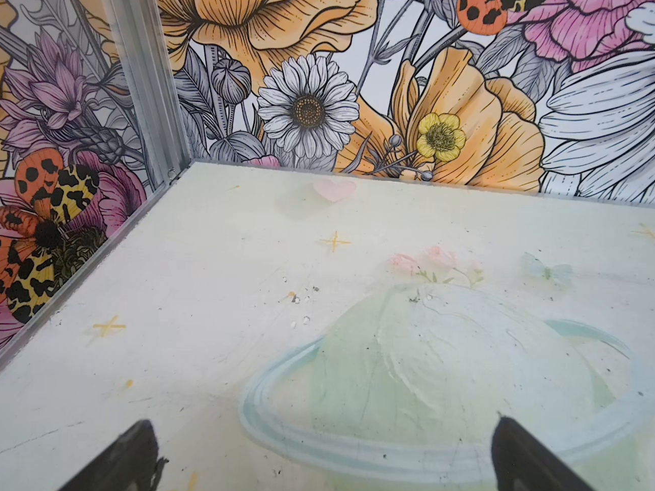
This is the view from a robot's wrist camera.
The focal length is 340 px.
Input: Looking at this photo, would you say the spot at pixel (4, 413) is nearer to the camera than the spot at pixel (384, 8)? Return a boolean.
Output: true
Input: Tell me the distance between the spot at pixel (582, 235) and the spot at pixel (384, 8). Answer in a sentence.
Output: That's roughly 29.9 cm.
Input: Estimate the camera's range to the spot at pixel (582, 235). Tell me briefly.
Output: Maybe 34.8 cm.
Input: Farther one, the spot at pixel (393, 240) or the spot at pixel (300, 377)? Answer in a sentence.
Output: The spot at pixel (393, 240) is the farther one.
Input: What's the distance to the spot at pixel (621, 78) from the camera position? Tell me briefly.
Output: 35.8 cm.
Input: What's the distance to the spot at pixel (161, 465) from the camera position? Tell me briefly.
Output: About 18.6 cm.
